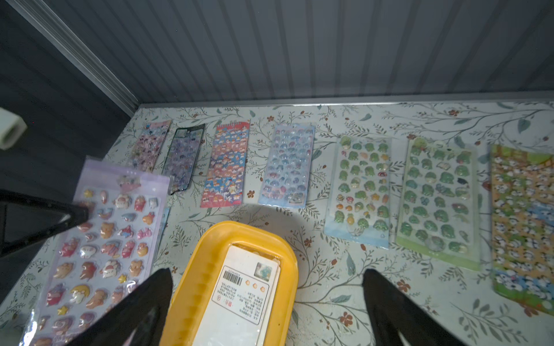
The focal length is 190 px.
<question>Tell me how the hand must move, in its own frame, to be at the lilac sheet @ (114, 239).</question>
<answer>Left 0.185 m, down 0.085 m, forward 0.108 m</answer>
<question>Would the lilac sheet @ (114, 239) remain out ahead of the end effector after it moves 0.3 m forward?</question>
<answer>No</answer>
